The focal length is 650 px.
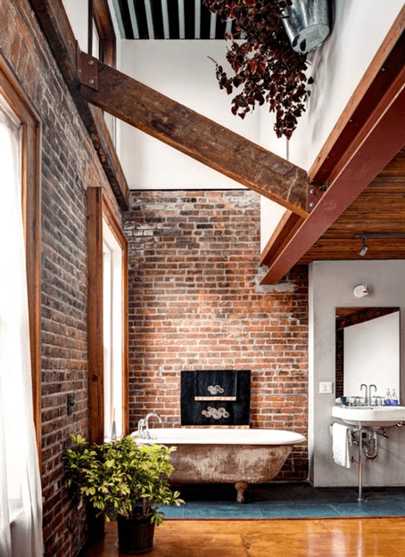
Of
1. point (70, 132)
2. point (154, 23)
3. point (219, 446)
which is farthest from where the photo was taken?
point (154, 23)

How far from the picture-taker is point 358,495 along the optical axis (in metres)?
6.17

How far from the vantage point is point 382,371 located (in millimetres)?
6703

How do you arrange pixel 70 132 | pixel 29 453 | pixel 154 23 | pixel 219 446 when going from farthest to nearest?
pixel 154 23 → pixel 219 446 → pixel 70 132 → pixel 29 453

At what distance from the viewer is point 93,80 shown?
396 cm

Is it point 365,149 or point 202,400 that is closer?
point 365,149

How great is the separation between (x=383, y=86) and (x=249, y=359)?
16.0ft

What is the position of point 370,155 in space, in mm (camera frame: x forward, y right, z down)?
(2938, 764, -559)

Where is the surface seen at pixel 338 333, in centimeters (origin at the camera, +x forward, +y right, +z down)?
(680, 143, 58)

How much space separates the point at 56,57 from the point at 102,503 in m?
2.60

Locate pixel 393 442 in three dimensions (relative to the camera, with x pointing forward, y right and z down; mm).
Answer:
(6586, 1948, 1671)

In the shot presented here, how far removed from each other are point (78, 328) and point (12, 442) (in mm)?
1695

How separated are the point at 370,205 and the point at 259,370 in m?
3.24

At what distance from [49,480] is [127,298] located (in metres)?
3.62

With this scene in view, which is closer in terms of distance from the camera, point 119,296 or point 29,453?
point 29,453

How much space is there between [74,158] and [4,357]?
6.24 ft

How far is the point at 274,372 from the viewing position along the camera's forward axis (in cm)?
711

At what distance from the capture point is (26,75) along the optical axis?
2965 millimetres

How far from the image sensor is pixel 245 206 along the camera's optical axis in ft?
23.8

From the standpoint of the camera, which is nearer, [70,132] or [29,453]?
[29,453]

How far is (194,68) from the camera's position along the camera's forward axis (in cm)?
730

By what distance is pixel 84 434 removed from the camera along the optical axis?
4.43 meters

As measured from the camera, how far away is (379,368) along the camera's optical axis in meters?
6.70
